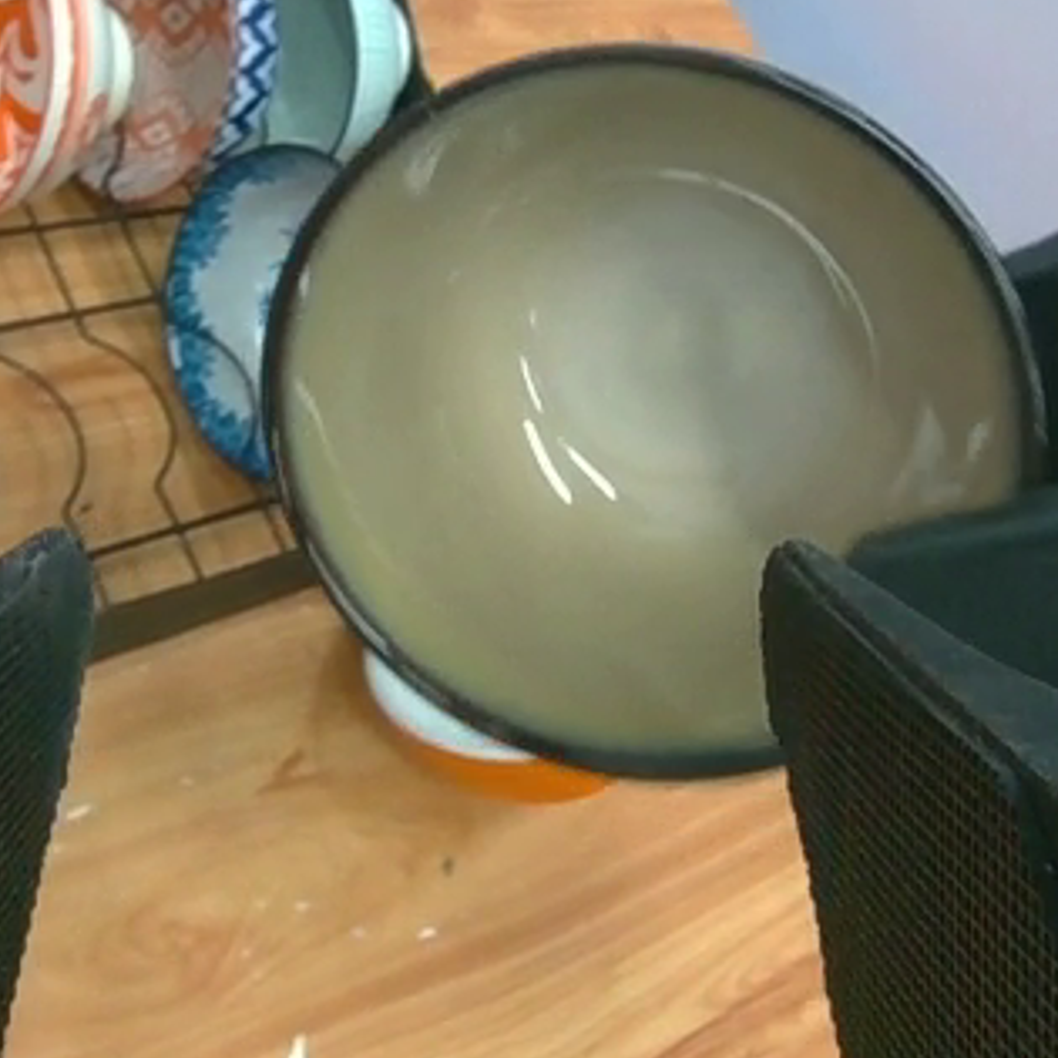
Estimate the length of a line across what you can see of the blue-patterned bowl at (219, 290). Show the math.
Physical span ≈ 10.8 cm
Edge pixels: (204, 435), (269, 146)
Span in the image = sqrt((269 - 204)^2 + (435 - 146)^2) = 296 px
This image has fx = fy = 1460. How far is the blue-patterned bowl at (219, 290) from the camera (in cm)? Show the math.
Depth = focal length * physical span / span in the image = 1460 * 10.8 / 296 = 53.3 cm
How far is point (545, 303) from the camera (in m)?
0.249
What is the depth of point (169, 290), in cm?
54.1
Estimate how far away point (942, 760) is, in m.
0.097
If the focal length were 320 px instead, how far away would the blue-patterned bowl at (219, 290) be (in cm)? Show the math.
Depth = focal length * physical span / span in the image = 320 * 10.8 / 296 = 11.7 cm
